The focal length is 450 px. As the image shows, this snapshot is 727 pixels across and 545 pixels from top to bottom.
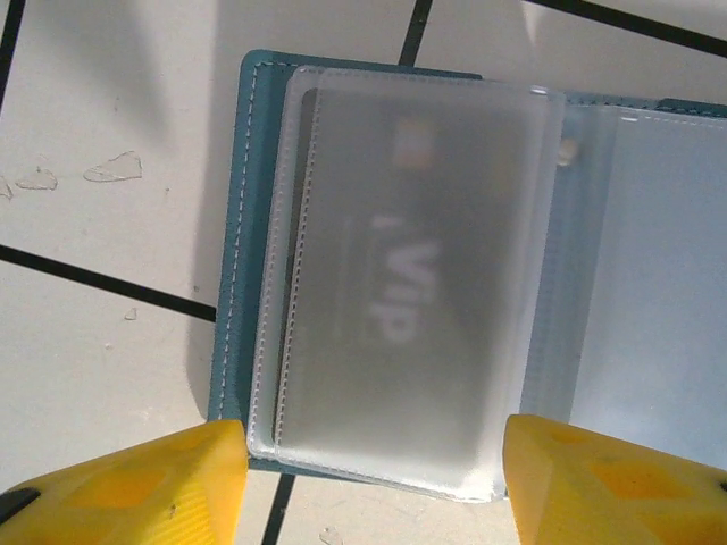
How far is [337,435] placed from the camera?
4.43 inches

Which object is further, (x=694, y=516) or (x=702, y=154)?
(x=702, y=154)

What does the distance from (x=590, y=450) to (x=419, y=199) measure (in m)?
0.063

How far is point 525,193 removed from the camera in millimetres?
108

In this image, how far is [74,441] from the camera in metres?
0.121

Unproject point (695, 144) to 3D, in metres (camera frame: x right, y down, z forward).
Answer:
(0.084, -0.033, 0.112)

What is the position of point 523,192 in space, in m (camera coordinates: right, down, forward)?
(0.038, -0.020, 0.108)

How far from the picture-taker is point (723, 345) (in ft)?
0.372

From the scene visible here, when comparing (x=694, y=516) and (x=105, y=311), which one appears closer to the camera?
(x=694, y=516)

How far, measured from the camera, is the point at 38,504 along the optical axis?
0.061 metres

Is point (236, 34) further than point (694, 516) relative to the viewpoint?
Yes

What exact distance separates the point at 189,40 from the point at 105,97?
0.026 m

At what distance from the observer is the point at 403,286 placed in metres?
0.111

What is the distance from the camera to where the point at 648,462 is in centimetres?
6.9

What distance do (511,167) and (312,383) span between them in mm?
71

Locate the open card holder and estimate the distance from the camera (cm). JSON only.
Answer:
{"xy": [244, 227], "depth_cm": 11.4}

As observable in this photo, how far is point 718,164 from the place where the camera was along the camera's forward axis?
0.112 m

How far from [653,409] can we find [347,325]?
0.082 m
